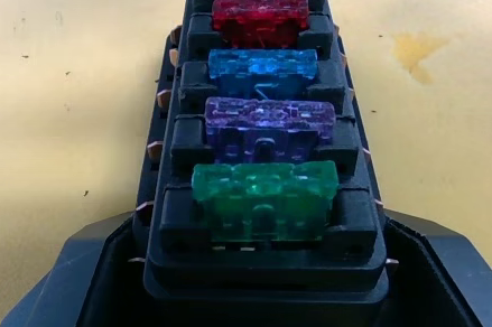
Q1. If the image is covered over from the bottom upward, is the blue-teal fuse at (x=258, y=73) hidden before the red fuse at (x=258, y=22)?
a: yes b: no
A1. a

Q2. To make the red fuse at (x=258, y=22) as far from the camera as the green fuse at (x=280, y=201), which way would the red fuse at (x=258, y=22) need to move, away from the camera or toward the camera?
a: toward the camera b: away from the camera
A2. a

